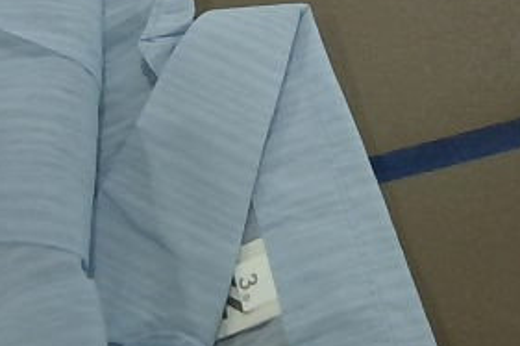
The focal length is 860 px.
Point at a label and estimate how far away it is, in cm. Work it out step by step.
Pixel: (250, 306)
Edge pixels: (230, 285), (276, 298)
Size in pixels = √((276 − 230)² + (298 − 285)²) = 48 px
Actual size ≈ 1.5 cm
Distance = focal length × actual size / size in pixels = 860 × 1.5 / 48 = 26.9 cm
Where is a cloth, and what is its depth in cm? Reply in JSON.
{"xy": [4, 163], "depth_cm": 29.6}
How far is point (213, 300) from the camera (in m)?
0.26
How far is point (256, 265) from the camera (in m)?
0.27
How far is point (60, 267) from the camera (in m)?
0.27
